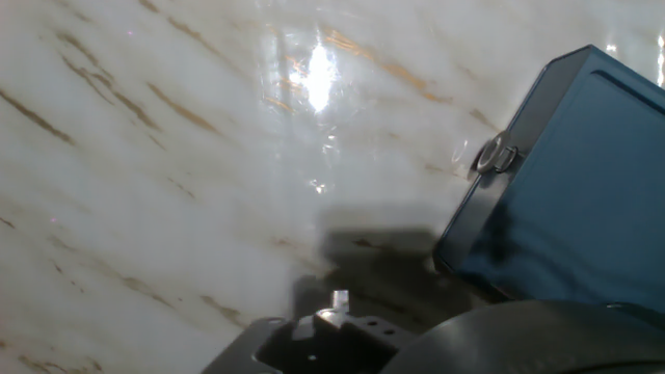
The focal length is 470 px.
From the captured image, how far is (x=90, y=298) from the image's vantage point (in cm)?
42.9

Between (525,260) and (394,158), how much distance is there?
14.0cm

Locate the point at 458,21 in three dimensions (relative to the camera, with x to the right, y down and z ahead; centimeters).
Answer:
(10.5, -14.8, 41.6)

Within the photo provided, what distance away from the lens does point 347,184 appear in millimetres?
427

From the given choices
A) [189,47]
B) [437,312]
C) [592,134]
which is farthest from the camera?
[437,312]

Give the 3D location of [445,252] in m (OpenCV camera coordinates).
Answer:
(0.091, 0.055, 0.405)

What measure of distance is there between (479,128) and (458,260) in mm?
129

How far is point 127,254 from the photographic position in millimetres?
426

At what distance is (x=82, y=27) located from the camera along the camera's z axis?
406 millimetres

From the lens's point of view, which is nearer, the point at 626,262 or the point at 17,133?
the point at 626,262

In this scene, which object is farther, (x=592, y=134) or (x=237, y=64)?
(x=237, y=64)

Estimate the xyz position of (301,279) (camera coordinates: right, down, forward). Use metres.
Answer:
(-0.034, 0.084, 0.433)

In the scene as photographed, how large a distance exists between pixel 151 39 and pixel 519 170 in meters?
0.324

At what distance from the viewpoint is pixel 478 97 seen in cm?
42.3

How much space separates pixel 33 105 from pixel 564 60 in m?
0.451

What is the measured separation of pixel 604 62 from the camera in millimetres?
343

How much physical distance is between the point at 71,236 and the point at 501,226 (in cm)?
36.9

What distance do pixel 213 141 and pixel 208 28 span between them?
0.321ft

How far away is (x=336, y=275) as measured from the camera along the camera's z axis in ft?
1.422

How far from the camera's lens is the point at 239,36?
1.350ft

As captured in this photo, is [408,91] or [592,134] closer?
[592,134]

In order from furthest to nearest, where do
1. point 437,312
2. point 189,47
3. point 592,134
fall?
1. point 437,312
2. point 189,47
3. point 592,134

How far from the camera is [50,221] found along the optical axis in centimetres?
42.1
